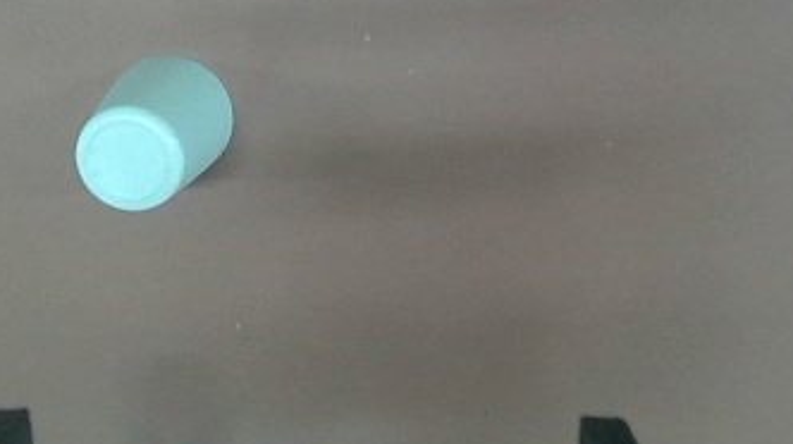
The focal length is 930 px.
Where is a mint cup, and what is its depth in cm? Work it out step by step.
Pixel: (161, 127)
Edges: (110, 91), (194, 175)
Span in the image = √((194 - 110)² + (175 - 91)²) = 119 px
Actual span ≈ 6.4 cm
Depth = focal length × actual span / span in the image = 930 × 6.4 / 119 = 50.0 cm
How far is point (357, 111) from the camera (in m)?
0.545
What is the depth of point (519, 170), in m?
0.551
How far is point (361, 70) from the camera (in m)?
0.538
